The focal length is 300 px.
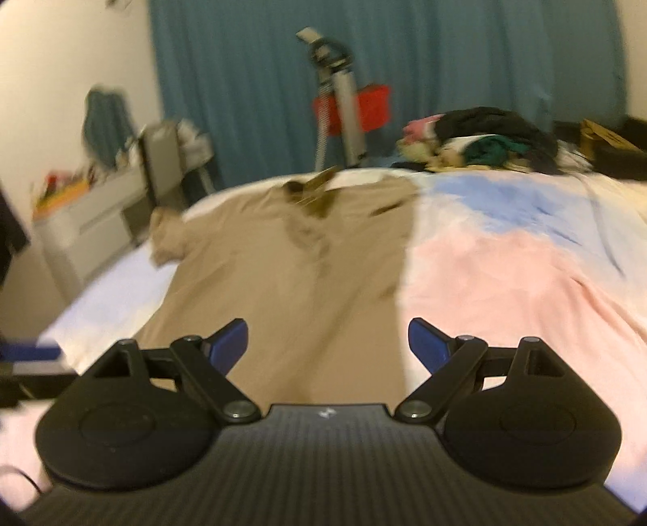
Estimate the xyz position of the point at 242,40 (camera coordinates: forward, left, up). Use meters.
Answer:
(1.408, 0.523, 1.302)

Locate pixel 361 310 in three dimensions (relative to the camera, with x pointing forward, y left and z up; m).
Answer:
(0.313, -0.033, -0.055)

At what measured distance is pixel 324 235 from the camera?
0.461 m

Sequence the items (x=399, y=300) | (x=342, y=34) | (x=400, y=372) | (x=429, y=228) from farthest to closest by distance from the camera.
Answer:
(x=342, y=34) → (x=429, y=228) → (x=399, y=300) → (x=400, y=372)

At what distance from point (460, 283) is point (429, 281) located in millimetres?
39

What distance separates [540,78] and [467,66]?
41.1 cm

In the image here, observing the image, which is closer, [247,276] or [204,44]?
[247,276]

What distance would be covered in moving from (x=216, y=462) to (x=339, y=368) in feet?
0.718

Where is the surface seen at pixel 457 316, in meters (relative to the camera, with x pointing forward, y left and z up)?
(0.293, -0.134, -0.061)

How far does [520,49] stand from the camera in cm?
101.8

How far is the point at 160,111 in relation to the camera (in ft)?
5.769

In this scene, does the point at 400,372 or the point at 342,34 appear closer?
the point at 400,372

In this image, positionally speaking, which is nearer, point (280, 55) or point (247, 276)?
point (247, 276)

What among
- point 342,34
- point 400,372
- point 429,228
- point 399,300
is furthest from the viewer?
point 342,34

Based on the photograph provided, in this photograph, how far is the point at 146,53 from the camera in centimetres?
151.5

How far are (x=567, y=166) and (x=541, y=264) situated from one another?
3.380 ft

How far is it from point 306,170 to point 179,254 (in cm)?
132.0

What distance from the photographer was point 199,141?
5.703ft

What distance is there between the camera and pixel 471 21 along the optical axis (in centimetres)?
104.3

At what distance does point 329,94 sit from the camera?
3.665ft

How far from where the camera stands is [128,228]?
1202mm

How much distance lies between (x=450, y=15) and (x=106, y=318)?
1.786 metres

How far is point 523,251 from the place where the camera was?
13.89 inches
